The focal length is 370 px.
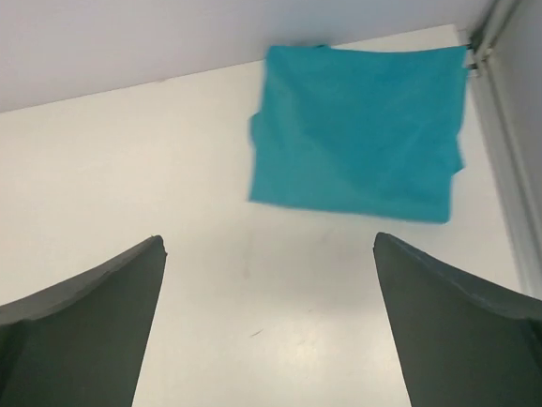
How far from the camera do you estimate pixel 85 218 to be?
494 mm

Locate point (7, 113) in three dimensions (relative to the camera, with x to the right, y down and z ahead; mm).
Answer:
(-416, -143, 573)

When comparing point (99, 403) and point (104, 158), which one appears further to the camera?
point (104, 158)

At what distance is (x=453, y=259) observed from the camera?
0.395m

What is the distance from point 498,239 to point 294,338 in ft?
0.805

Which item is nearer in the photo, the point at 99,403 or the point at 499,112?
the point at 99,403

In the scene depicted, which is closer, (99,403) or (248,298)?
(99,403)

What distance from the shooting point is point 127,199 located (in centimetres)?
48.9

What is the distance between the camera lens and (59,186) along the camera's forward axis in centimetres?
51.6

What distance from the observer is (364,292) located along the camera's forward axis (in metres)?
0.403

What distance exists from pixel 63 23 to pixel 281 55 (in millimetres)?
261

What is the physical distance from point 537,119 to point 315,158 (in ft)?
0.814

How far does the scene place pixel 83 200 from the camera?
0.502 metres

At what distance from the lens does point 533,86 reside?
0.402m

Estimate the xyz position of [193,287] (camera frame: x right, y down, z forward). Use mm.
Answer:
(-93, 101, 441)

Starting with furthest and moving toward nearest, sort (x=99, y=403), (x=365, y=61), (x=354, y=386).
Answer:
(x=365, y=61)
(x=354, y=386)
(x=99, y=403)

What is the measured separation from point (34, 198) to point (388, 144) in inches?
19.27

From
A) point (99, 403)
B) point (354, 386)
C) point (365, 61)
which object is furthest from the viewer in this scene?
point (365, 61)

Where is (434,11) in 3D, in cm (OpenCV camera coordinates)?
(20.2, -23.7, 44.6)

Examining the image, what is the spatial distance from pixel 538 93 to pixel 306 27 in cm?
27.5

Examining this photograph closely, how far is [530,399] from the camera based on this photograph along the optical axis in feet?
0.211

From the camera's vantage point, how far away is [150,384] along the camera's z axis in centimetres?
42.0

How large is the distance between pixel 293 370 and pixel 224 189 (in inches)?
8.94
